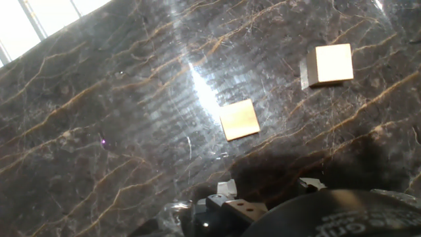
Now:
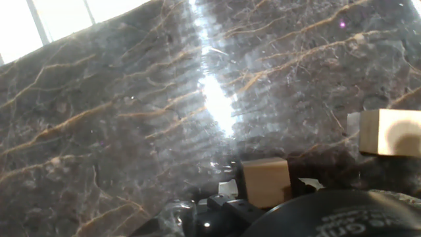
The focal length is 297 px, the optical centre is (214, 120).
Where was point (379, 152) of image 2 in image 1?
[319, 80]
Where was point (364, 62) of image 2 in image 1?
[303, 15]
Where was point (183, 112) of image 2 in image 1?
[165, 78]
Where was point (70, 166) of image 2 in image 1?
[79, 136]
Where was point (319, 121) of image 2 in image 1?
[274, 68]
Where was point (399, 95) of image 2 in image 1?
[334, 37]
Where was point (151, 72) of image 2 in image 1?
[134, 49]
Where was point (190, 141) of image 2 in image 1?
[174, 100]
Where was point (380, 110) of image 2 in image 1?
[316, 47]
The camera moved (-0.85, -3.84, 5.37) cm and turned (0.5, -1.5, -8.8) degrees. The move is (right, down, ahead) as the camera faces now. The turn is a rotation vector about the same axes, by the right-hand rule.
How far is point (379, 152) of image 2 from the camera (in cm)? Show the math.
Match in image 1: (319, 80)
Lens distortion: small
Without the rotation = (319, 80) rotated by (-0.5, 1.5, 8.8) degrees = (332, 100)
Disparity in y = 100 - 152 = -52 px
Pixels from centre = 100 - 120 = -20 px
Depth = (focal length * move down - pixels from centre * move ahead) / disparity = (297 * (-3.84) - (-20) * 5.37) / (-52) = (-1140.48 - (-107.4)) / (-52) = -1033.08 / (-52) = 19.9 cm
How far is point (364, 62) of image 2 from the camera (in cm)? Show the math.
Match in image 1: (303, 15)
Lens distortion: small
Without the rotation = (303, 15) rotated by (-0.5, 1.5, 8.8) degrees = (326, 32)
Disparity in x = 326 - 364 = -38 px
Pixels from centre = 326 - 214 = 112 px
Depth = (focal length * move right - pixels from centre * move ahead) / disparity = (297 * (-0.85) - 112 * 5.37) / (-38) = (-252.45 - 601.44) / (-38) = -853.89 / (-38) = 22.5 cm
